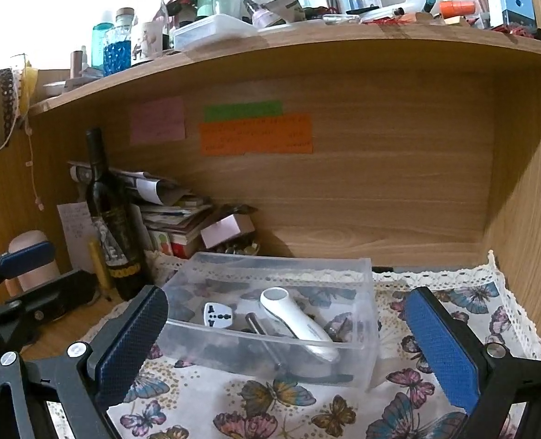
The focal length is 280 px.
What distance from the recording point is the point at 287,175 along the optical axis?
48.5 cm

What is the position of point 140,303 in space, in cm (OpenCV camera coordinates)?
(-4.8, 3.1, 9.3)

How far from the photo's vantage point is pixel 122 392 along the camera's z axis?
68 millimetres

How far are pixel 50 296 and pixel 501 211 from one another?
1.725 ft

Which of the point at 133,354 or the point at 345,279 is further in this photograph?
the point at 345,279

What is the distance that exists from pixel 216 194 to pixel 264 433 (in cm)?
42.2

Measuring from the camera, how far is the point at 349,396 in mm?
244

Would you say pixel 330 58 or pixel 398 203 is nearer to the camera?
pixel 330 58

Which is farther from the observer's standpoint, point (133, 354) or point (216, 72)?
point (216, 72)

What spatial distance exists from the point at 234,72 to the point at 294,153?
0.177m

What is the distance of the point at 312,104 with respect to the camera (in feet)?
1.405

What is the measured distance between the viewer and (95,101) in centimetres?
36.8

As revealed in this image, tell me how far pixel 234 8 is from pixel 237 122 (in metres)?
0.203

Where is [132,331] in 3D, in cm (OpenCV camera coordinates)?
(-4.6, 3.7, 8.2)

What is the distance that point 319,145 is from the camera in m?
0.452

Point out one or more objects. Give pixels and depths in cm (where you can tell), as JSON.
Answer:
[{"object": "white plug adapter", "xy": [219, 314], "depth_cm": 34.6}, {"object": "butterfly cloth", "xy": [274, 422], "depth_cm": 22.7}, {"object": "clear plastic box", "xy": [362, 306]}, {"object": "dark wine bottle", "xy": [113, 218], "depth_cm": 39.6}]

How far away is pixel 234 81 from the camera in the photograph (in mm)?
427

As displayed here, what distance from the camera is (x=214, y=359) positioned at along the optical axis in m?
0.287
